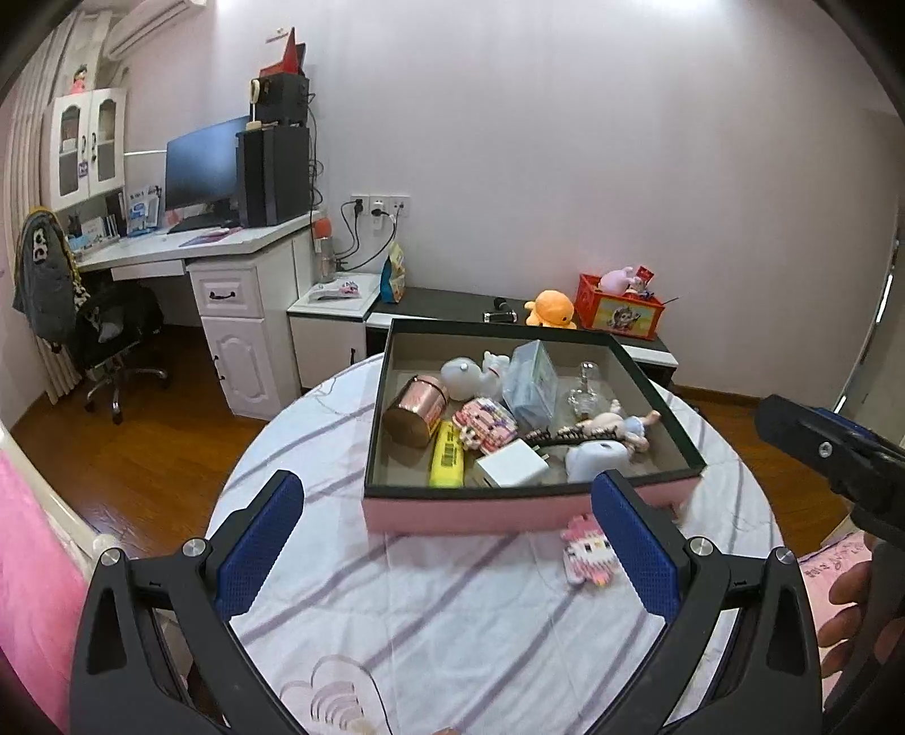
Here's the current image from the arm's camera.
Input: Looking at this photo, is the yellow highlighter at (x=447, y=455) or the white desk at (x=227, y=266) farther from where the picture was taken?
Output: The white desk.
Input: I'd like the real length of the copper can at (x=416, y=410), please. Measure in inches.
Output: 2.7 inches.
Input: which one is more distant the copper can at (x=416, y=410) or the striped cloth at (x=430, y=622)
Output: The copper can.
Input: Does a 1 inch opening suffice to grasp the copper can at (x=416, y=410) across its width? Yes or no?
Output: No.
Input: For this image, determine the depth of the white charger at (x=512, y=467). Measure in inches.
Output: 10.4 inches.
